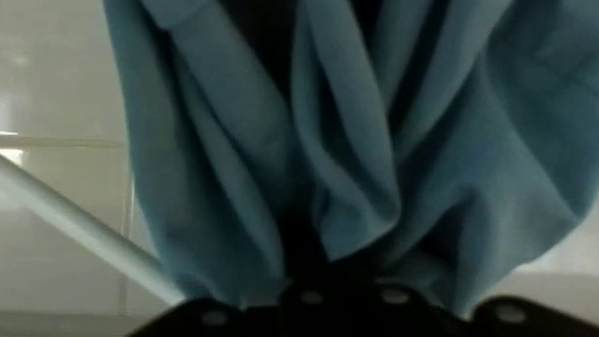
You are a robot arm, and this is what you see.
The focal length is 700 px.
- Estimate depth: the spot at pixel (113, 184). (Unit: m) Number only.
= 0.43
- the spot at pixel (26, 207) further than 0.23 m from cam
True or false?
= True.
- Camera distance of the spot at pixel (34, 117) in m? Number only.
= 0.43
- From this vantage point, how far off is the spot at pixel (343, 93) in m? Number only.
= 0.15
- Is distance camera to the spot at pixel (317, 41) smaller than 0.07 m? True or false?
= False.
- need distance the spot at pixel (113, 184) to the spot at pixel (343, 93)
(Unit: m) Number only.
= 0.31
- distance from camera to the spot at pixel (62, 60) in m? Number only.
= 0.43
